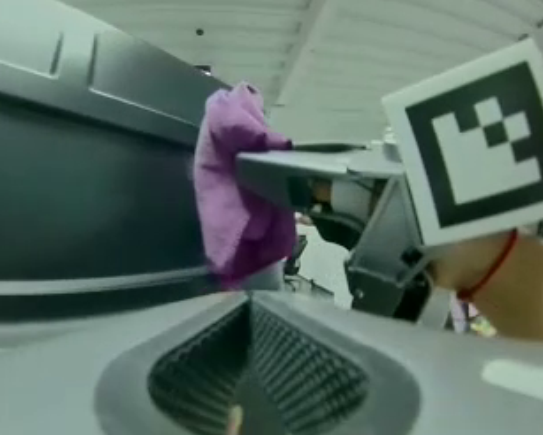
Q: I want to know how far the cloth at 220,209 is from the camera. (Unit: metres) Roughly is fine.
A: Around 0.20 m.
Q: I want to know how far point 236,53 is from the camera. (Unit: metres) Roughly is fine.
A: Around 1.90 m.
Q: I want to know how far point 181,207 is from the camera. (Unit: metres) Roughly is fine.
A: Around 0.23 m.
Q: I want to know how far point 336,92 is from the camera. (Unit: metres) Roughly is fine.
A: Around 2.67 m.
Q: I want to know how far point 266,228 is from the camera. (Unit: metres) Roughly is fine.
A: Around 0.20 m.
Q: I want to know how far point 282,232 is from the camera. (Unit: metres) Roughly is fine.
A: Around 0.21 m.
